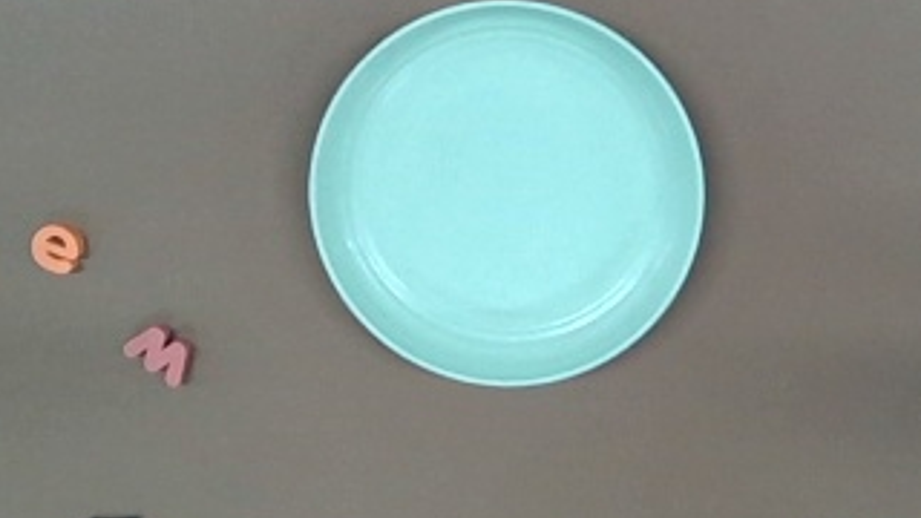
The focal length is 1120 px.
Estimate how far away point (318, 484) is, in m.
0.617
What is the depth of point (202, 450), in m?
0.615
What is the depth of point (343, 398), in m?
0.608
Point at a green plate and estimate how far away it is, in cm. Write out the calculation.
Location: (507, 191)
Edge pixels: (309, 194), (706, 194)
Span in the image = 706 − 309 = 397 px
True span ≈ 20.0 cm
Depth = focal length × true span / span in the image = 1120 × 20.0 / 397 = 56.4 cm
